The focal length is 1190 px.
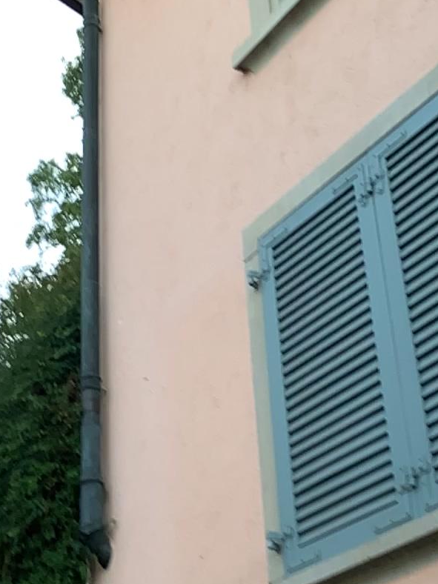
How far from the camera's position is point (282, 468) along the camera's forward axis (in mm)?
4376

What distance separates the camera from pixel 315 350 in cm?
440

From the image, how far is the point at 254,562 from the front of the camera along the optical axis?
438 centimetres

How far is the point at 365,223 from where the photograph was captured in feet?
14.2

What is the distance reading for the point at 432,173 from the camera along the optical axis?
410cm
